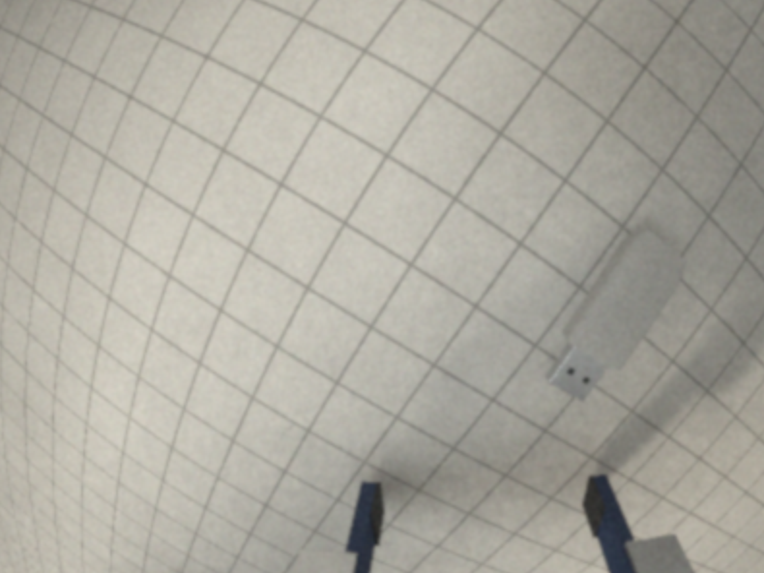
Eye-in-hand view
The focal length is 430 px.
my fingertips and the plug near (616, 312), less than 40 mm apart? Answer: nope
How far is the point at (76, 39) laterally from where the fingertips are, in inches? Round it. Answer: left: 5 in
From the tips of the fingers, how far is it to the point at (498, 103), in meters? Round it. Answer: about 0.11 m
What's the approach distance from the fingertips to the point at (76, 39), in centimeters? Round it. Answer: about 1 cm
